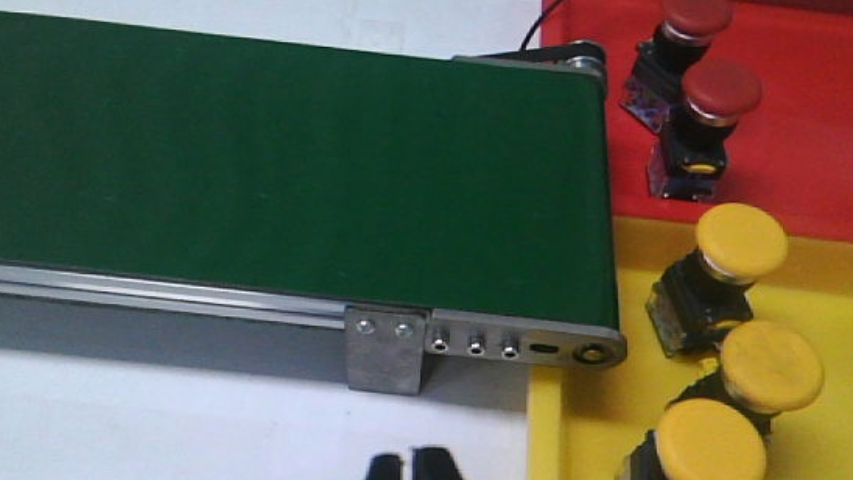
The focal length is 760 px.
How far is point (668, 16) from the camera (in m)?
0.411
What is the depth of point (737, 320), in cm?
34.7
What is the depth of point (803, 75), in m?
0.503
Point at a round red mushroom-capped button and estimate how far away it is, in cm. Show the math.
Position in the image: (695, 8)
Opposite edges: (663, 10), (732, 10)
Span in the image = 732 - 663 = 69 px
Real span ~ 3.6 cm
Distance from the camera = focal length * real span / span in the image = 760 * 3.6 / 69 = 39.7 cm
